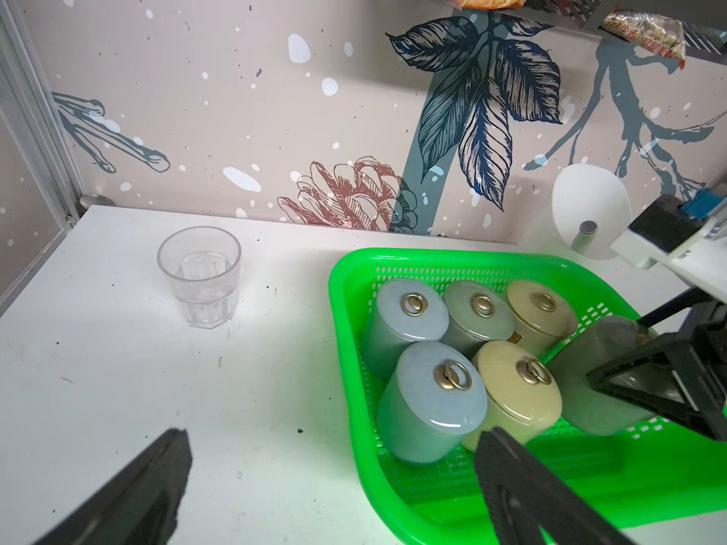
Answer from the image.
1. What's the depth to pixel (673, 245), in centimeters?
23.2 cm
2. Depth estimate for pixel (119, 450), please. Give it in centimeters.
25.4 cm
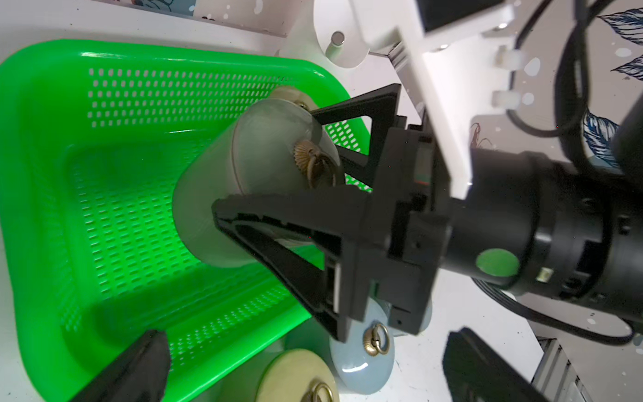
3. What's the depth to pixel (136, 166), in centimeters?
32.1 cm
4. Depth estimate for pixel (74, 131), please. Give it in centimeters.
27.3 cm
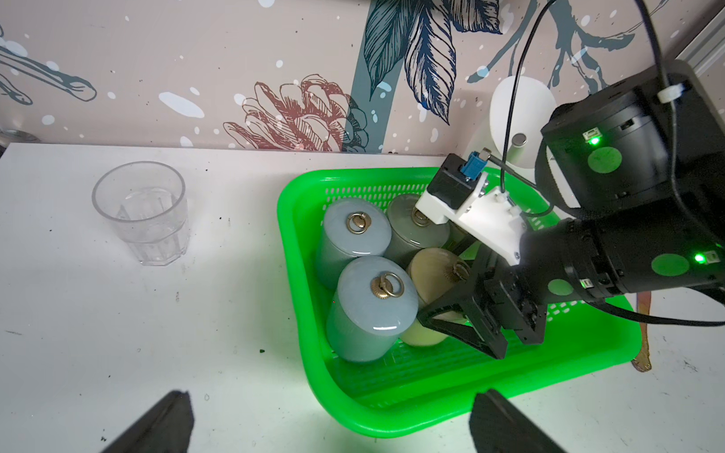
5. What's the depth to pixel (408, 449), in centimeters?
29.7 cm
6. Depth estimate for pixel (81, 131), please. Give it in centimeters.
42.4 cm
